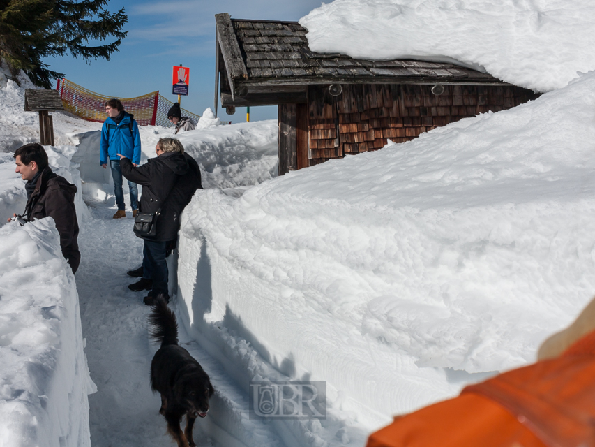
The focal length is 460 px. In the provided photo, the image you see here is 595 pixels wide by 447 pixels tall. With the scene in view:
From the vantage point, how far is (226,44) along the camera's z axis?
6537 millimetres

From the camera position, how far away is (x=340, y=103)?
269 inches

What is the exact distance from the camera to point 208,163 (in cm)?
1037

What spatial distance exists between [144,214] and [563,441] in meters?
4.60

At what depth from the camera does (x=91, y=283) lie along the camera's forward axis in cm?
536

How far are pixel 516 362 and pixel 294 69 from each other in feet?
17.5

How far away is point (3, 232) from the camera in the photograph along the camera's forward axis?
2.73 metres

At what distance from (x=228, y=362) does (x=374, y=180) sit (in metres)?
1.89

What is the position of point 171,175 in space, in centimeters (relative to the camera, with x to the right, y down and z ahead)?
(-128, -48, 461)

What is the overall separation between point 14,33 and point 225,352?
18946 mm

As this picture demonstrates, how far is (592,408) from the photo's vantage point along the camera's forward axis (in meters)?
0.50

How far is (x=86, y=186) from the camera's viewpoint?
413 inches

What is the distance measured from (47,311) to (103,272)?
387 cm

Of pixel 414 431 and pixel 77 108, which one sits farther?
pixel 77 108

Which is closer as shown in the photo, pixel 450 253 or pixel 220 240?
pixel 450 253

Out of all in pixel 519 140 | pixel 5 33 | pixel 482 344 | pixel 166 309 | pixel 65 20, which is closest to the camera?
pixel 482 344

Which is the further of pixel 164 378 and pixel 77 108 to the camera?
pixel 77 108

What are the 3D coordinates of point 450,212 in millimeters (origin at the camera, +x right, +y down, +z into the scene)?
(714, -50, 2149)

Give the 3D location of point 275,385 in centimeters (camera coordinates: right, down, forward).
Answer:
(-15, 108, 306)

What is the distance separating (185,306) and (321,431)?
2.84 meters

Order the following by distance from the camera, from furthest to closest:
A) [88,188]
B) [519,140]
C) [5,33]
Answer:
1. [5,33]
2. [88,188]
3. [519,140]

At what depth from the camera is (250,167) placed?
36.4ft

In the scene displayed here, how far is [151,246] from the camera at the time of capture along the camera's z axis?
4907mm
